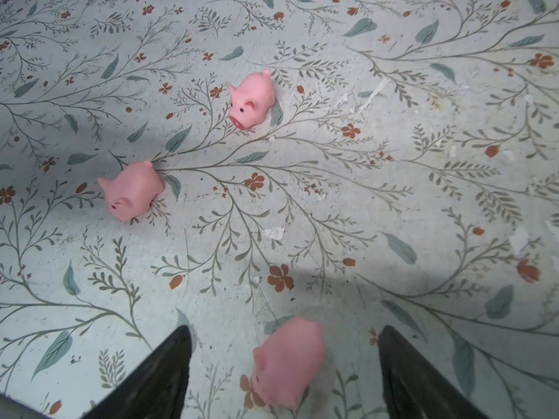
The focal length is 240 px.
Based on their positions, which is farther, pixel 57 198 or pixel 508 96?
pixel 57 198

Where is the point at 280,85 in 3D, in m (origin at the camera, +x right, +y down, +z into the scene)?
(0.001, -0.110, 0.220)

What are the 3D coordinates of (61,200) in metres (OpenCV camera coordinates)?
(-0.198, -0.008, 0.220)

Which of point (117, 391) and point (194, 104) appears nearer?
point (117, 391)

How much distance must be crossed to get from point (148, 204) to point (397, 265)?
0.195m

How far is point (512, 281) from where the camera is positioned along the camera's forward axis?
0.460ft

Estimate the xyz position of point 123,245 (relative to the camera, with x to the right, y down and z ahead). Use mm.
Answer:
(-125, 27, 194)

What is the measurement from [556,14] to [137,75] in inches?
15.72

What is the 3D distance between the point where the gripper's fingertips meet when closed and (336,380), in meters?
0.073

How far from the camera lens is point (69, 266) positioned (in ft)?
0.645

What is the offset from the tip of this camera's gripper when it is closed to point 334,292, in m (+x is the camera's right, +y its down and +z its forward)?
(0.035, 0.003, 0.061)

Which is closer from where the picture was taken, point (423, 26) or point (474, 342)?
point (474, 342)

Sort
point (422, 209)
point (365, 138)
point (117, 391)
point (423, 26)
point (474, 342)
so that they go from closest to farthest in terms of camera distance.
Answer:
point (117, 391), point (474, 342), point (422, 209), point (365, 138), point (423, 26)

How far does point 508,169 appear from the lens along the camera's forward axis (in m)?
0.160

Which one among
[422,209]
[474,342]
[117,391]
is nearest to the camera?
[117,391]

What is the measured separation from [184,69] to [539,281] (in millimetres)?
331

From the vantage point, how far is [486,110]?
0.177 m

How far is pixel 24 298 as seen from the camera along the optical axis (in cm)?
19.4

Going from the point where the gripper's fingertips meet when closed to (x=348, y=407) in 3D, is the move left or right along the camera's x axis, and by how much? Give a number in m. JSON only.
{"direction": "right", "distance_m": 0.038}

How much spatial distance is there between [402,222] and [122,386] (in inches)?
6.47

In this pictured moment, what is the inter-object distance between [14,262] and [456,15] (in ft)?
1.458

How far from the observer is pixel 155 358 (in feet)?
0.249

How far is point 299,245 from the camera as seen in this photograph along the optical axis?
0.556 ft

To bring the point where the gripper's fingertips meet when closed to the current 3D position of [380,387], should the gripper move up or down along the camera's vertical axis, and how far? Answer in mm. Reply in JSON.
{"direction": "down", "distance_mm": 48}

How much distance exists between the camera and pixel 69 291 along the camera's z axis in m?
0.190

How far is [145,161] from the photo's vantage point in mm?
189

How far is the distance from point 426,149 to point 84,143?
0.313 metres
